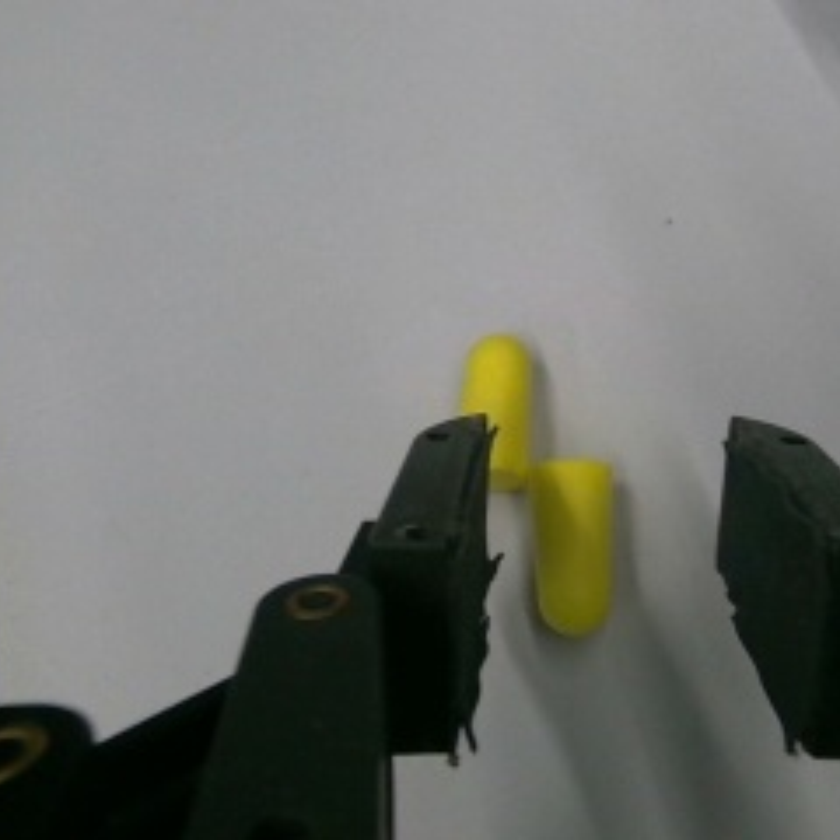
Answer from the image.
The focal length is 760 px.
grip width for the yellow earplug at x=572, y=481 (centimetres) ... 1.1
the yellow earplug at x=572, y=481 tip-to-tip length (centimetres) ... 2.5
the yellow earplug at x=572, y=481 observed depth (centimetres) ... 11.0
